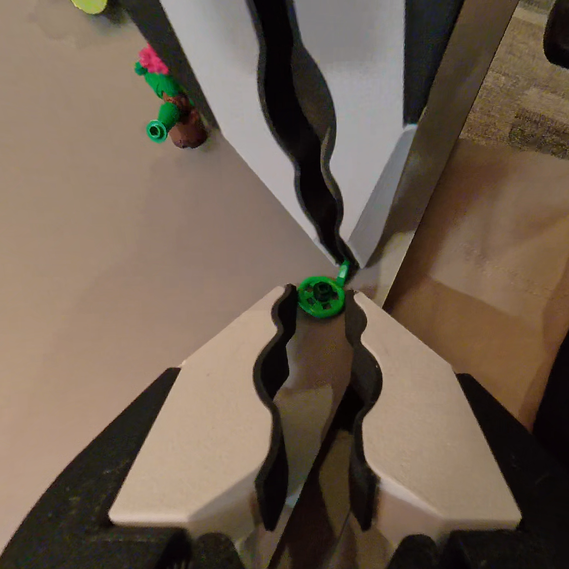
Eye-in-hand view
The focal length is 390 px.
Q: Between the grey table at column 56, row 323 and point column 77, row 178, how far is it? Reply in plain English.
A: My estimate is 6.6 centimetres.
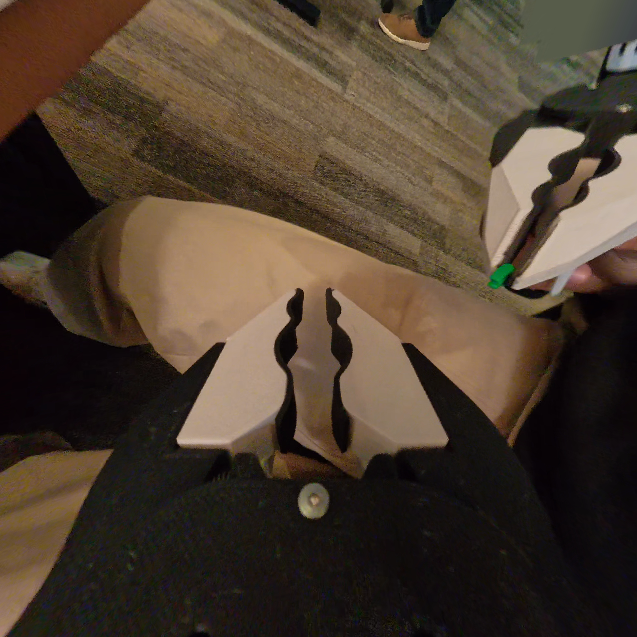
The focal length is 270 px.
Q: Between point column 540, row 251 and the carpet at column 310, row 113, how far is it? Reply in plain English.
A: My estimate is 125.6 centimetres.
